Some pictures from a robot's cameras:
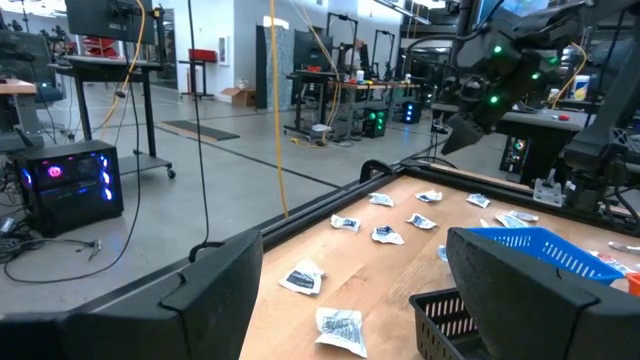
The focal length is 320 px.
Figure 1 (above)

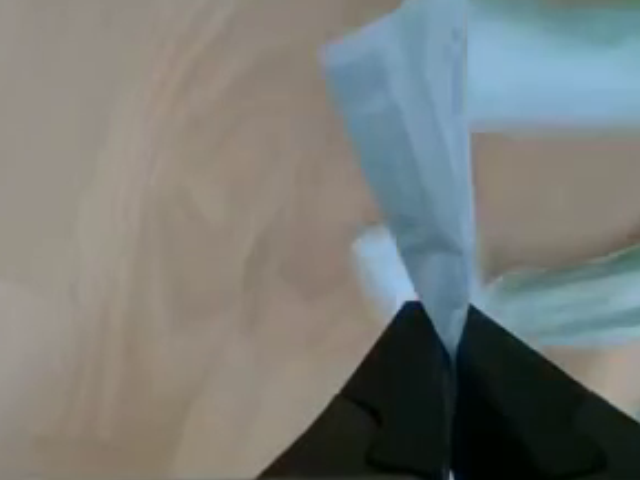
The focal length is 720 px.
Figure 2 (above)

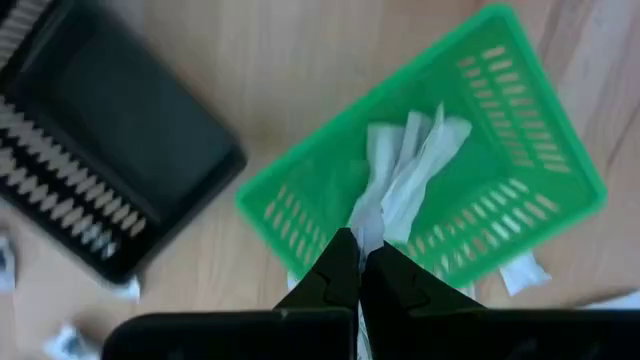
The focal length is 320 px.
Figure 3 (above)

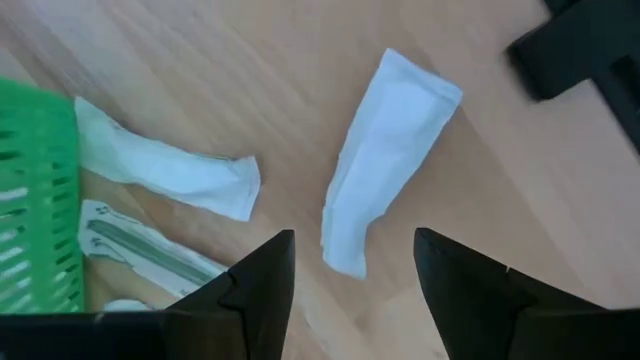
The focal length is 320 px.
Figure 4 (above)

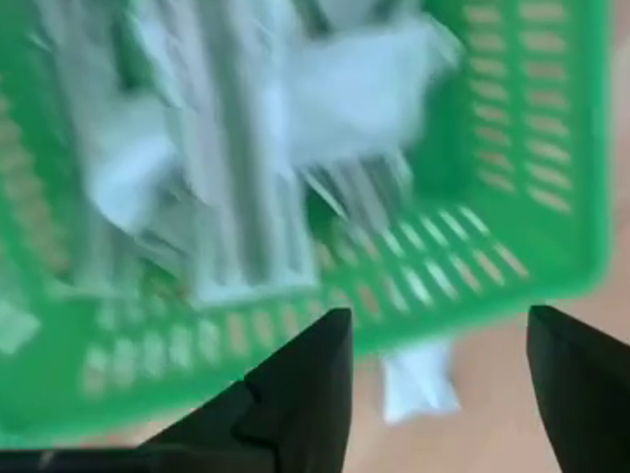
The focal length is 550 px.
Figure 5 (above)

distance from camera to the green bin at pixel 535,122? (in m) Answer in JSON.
{"value_m": 0.14}

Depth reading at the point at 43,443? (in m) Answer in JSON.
{"value_m": 0.13}

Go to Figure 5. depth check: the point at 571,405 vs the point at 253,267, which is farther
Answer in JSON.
{"value": "point at 253,267"}

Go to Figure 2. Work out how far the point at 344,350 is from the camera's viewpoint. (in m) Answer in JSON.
{"value_m": 0.20}

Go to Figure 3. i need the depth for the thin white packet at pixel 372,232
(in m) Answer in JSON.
{"value_m": 0.10}

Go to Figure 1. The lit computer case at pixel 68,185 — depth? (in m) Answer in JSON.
{"value_m": 1.69}

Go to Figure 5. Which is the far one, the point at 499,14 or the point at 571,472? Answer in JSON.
{"value": "point at 499,14"}

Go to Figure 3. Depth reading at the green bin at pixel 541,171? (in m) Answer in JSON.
{"value_m": 0.18}

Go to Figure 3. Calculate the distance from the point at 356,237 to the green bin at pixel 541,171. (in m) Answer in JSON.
{"value_m": 0.14}

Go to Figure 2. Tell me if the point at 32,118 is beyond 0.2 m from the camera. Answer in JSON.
{"value": false}

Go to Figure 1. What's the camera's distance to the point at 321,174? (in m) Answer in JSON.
{"value_m": 2.76}

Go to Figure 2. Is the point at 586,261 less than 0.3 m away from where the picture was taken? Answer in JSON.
{"value": true}

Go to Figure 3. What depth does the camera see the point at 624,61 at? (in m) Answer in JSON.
{"value_m": 0.18}

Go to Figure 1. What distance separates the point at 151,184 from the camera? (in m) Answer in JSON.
{"value_m": 2.36}

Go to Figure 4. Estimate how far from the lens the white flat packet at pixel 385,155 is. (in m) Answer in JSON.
{"value_m": 0.13}

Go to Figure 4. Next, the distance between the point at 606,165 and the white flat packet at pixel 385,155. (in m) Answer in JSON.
{"value_m": 0.09}

